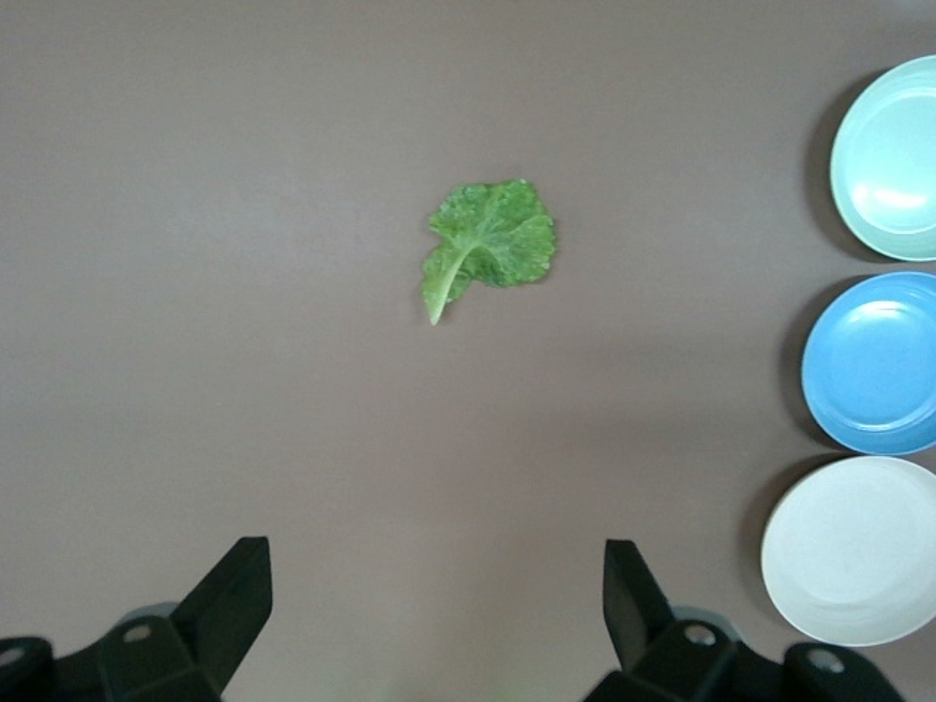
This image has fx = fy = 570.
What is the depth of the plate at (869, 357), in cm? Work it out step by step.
True span ≈ 18.6 cm
Opposite edges: (868, 280), (868, 452)
Span in the image = 452 - 280 = 172 px
Depth = focal length * true span / span in the image = 570 * 18.6 / 172 = 61.6 cm
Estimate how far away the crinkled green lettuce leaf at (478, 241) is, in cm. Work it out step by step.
True span ≈ 14.2 cm
Opposite edges: (423, 265), (548, 212)
Span in the image = sqrt((548 - 423)^2 + (265 - 212)^2) = 136 px
Depth = focal length * true span / span in the image = 570 * 14.2 / 136 = 59.5 cm
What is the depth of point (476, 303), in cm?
61.2
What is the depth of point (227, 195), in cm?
59.7
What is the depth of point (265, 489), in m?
0.644
